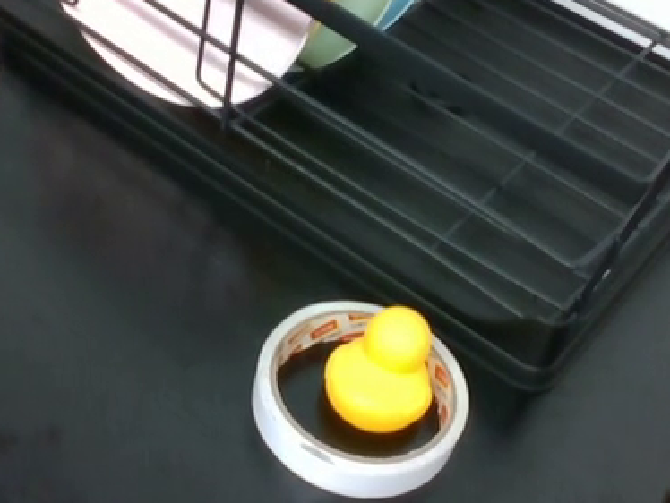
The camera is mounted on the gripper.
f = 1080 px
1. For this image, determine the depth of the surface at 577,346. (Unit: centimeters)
About 52.2 centimeters.
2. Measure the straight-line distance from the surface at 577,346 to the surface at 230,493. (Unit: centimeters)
About 18.9 centimeters.
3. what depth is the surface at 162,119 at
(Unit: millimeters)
About 572 millimeters.
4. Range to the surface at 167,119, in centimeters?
About 57.2 centimeters.
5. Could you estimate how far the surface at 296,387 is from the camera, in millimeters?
About 473 millimeters.
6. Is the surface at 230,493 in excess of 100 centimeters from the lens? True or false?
False.
